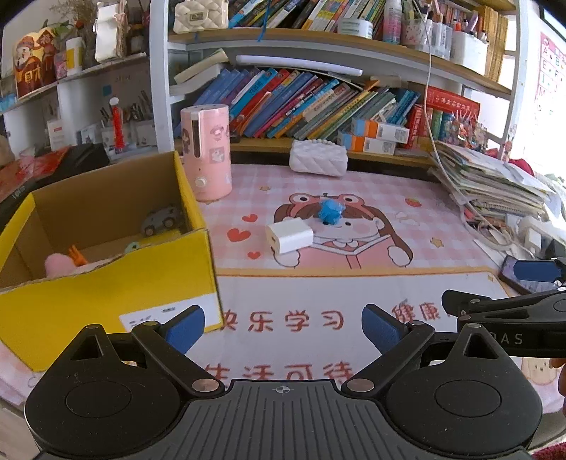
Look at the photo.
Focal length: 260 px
the yellow box at (106, 283) range from camera	6 inches
the pink mat at (354, 226) depth	16 inches
sensor-to-pixel (318, 60) distance	23 inches
pixel (500, 199) depth beyond pixel (165, 265)	10 inches
estimated depth of pixel (334, 360)	9 inches
pixel (189, 190) depth	9 inches
